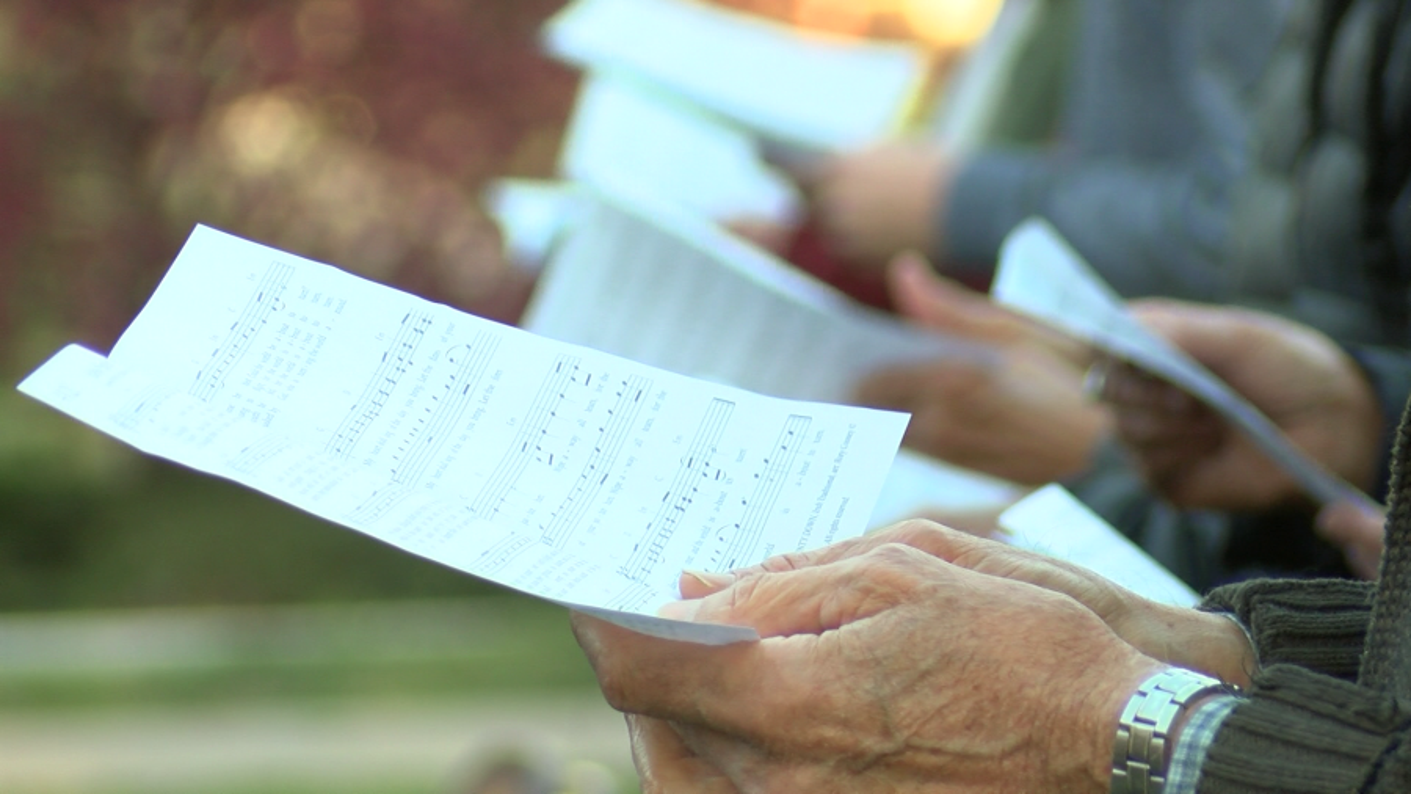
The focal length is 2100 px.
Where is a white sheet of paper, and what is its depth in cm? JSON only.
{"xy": [472, 435], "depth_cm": 76.2}
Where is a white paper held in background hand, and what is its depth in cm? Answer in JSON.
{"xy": [1129, 341], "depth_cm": 103.6}
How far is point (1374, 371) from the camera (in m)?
1.151
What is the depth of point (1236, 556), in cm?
120.2
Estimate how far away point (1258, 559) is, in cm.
119.3
